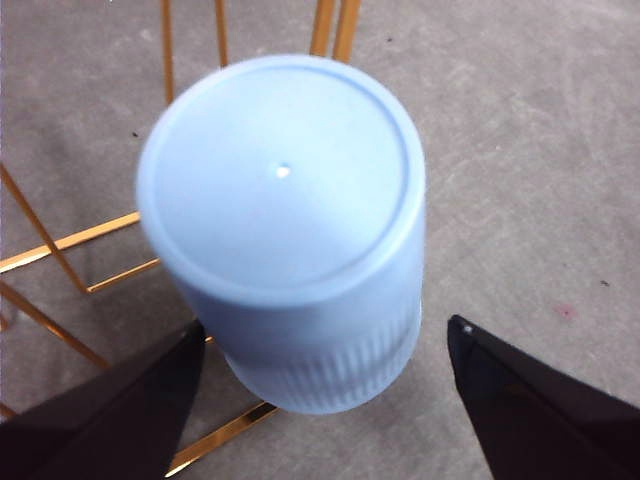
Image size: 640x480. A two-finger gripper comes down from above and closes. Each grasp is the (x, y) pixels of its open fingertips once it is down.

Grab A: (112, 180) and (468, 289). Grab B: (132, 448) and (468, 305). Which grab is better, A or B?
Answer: A

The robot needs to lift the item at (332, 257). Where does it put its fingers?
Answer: [[99, 229], [450, 267]]

